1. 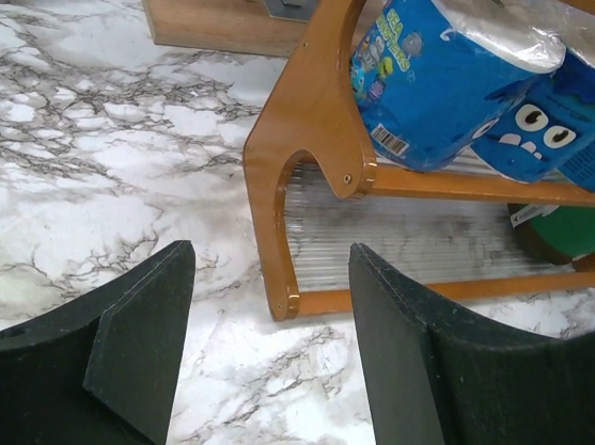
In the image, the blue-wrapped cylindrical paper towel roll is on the right.
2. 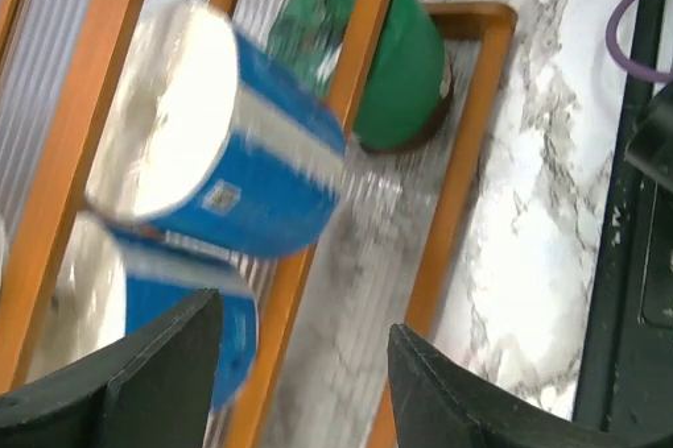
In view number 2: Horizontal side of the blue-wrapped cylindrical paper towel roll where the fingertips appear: right
